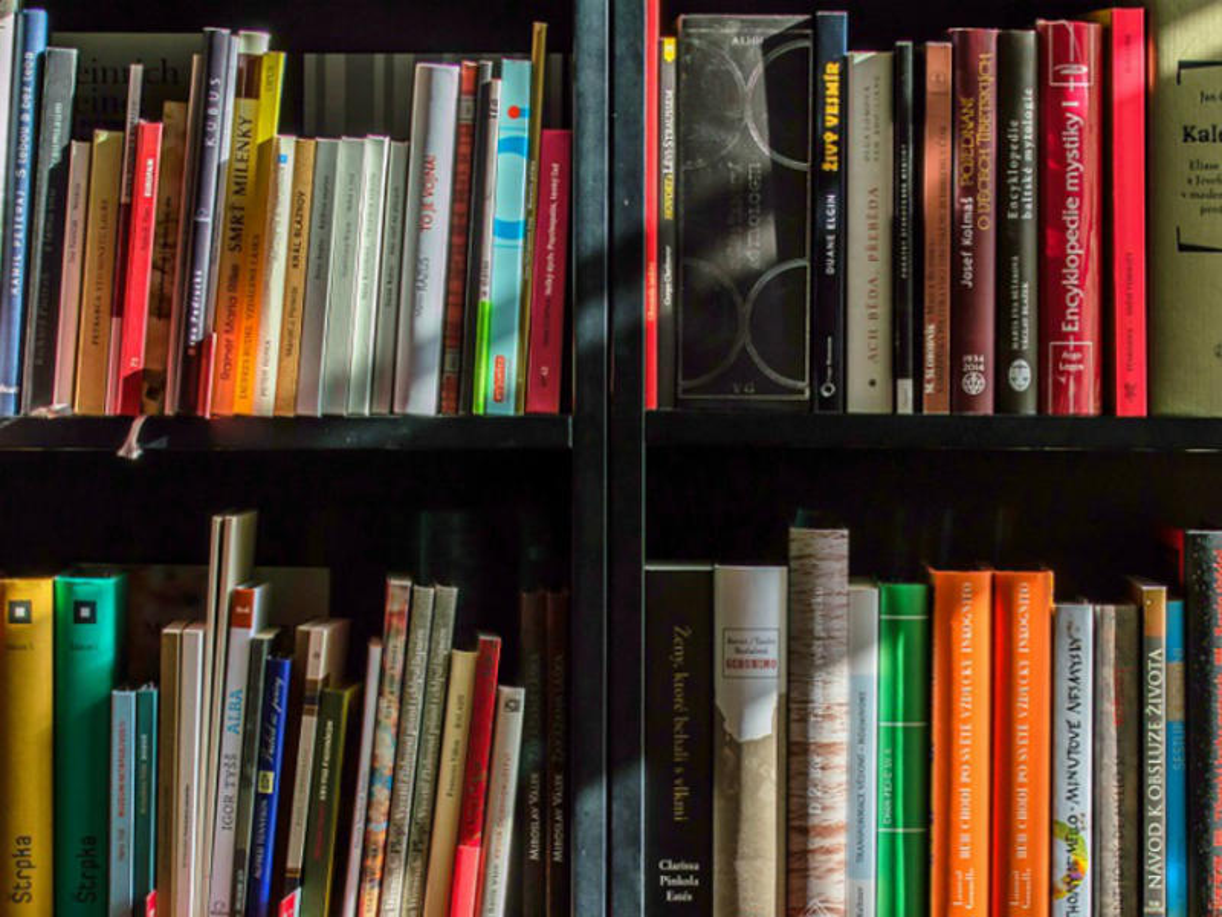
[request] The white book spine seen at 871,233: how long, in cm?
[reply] 20.3 centimetres
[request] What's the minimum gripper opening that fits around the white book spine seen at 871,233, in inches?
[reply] 0.9 inches
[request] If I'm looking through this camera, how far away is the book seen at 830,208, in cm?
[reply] 101.6 centimetres
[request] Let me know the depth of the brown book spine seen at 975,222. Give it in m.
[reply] 1.016 metres
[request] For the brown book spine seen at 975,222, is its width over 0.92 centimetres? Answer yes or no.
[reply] yes
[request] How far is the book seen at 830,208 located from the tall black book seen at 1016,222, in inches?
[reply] 4.1 inches
